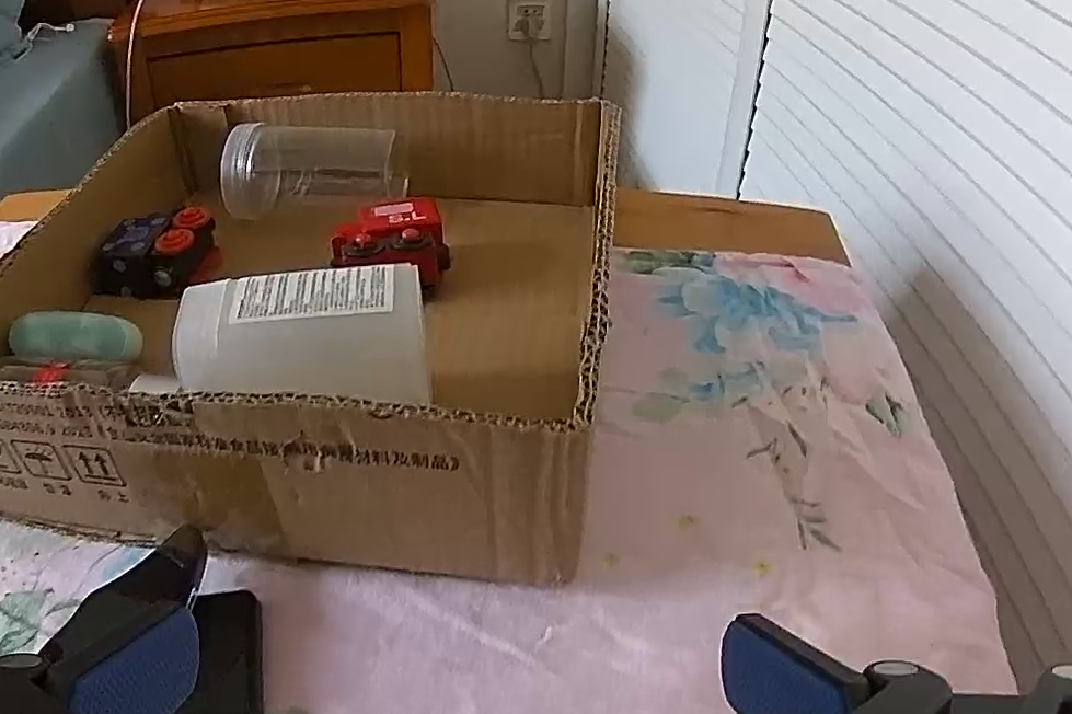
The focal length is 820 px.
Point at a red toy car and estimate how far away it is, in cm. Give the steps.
Pixel: (402, 230)
Opposite edges: (332, 244), (446, 244)
Apparent size = 446 - 332 = 114 px
Real size ~ 5.2 cm
Depth = focal length * real size / apparent size = 820 * 5.2 / 114 = 37.4 cm
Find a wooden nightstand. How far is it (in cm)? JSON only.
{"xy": [286, 33], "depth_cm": 105.2}
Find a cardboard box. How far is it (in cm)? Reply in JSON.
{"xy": [475, 483], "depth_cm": 23.6}
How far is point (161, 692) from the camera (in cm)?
11.5
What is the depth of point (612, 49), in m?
1.363
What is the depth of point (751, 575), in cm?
27.3
